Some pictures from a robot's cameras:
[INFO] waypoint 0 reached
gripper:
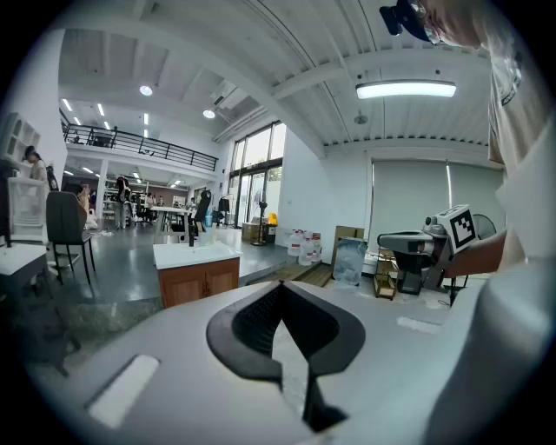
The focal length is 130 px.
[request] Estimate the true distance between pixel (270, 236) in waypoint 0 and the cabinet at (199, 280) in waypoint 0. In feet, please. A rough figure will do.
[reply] Somewhere around 10 feet.
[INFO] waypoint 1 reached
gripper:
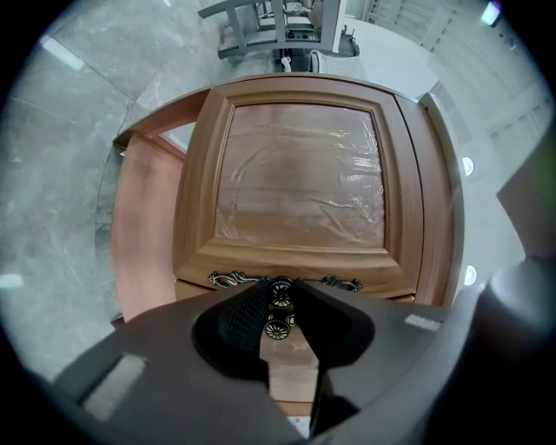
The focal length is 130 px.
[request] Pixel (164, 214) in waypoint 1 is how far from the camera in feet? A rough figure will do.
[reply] Looks like 1 foot.
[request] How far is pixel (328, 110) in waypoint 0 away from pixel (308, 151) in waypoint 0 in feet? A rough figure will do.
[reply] Roughly 5 feet in a straight line.
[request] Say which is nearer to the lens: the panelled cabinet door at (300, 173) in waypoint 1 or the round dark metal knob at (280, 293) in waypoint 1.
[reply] The round dark metal knob is the nearer one.
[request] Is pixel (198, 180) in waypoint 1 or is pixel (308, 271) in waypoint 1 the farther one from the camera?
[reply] Pixel (198, 180) in waypoint 1 is further.
